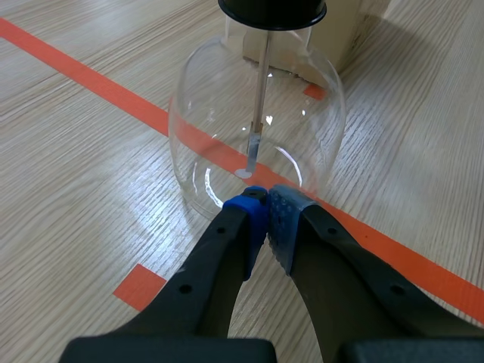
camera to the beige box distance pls Roughly 226 mm.
